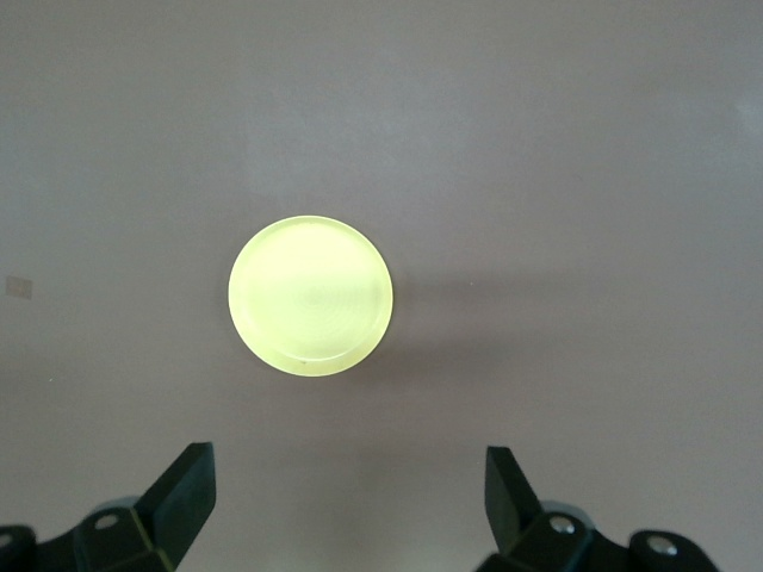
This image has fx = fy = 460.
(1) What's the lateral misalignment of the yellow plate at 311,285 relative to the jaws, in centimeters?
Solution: Estimate: 7.0 centimeters left.
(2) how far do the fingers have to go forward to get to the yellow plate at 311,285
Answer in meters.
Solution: Close to 0.375 meters.
